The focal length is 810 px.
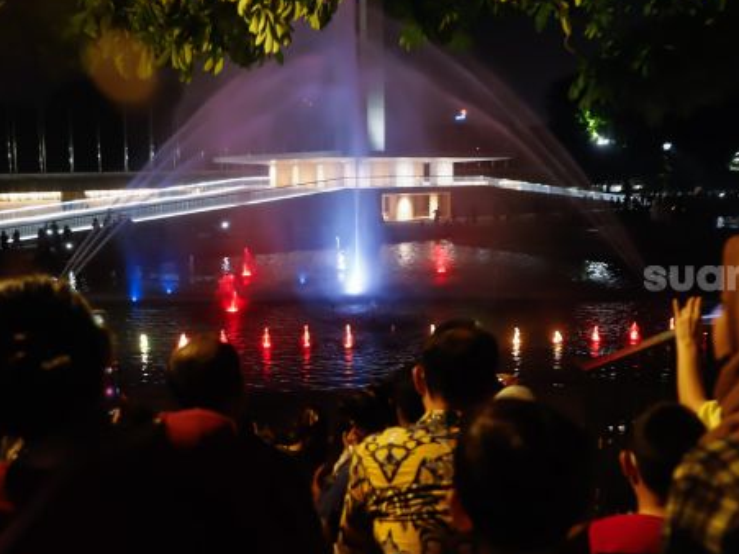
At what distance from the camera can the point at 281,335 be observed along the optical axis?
60.7 ft

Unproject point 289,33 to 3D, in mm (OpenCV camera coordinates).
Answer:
(-588, -1783, 5971)

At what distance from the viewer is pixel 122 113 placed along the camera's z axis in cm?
7447

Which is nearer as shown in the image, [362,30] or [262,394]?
[262,394]

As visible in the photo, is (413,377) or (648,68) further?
(648,68)

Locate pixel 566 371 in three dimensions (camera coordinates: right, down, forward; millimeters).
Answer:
(3612, 1730, 14946)

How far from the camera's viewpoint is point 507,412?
2.03m

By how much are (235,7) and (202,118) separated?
238ft

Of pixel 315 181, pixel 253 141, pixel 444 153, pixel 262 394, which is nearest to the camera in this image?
pixel 262 394

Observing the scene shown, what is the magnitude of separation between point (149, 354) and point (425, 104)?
202ft

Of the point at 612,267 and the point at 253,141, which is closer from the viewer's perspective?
the point at 612,267

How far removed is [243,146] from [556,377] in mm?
61760

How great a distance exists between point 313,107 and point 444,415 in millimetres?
73120

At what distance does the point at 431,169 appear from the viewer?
54733 mm

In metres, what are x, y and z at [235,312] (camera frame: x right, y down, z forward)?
(-3.50, 0.92, 21.23)

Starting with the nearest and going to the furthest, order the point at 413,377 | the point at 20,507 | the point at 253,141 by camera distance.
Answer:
the point at 20,507
the point at 413,377
the point at 253,141

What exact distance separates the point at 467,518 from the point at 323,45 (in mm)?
55038

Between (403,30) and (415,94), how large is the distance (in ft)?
227

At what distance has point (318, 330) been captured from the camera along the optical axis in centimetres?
1918

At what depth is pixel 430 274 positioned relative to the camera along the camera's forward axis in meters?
29.1

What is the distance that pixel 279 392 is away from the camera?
13686 mm

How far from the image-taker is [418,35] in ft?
22.7

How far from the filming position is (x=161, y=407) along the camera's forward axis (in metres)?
12.3
